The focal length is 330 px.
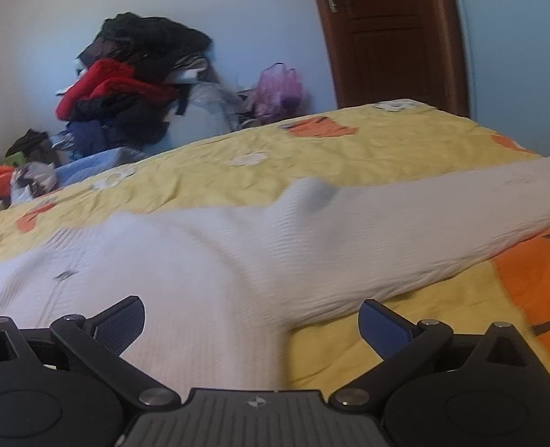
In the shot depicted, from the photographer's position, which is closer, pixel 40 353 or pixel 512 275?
pixel 40 353

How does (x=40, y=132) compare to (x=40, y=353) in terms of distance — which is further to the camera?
(x=40, y=132)

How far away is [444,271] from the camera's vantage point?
206 mm

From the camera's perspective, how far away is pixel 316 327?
0.648ft

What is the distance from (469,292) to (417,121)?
367 millimetres

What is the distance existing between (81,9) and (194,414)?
2.673 metres

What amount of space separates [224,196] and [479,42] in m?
0.987

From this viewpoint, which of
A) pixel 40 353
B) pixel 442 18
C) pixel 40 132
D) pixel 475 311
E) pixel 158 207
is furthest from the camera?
pixel 40 132

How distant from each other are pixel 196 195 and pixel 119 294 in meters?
0.182

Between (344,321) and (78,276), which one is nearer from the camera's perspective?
(344,321)

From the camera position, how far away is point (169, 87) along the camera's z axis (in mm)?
1654

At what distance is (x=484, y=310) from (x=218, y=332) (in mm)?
169

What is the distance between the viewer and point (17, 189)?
2.341ft

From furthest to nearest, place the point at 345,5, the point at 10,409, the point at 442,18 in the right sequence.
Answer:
the point at 345,5 → the point at 442,18 → the point at 10,409

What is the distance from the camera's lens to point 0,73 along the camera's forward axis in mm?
1919

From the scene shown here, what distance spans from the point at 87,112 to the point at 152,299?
162.6 centimetres

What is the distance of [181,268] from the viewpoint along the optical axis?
0.904ft

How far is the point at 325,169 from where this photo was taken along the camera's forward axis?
393mm

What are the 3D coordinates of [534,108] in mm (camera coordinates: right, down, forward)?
(750, -326, 700)

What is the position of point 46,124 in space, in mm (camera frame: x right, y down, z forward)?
(-1852, -811, 2165)

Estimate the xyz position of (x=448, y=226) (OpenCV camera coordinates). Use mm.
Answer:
(139, 2, 242)

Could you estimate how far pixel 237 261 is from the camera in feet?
0.857

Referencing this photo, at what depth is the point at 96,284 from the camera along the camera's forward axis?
11.29 inches
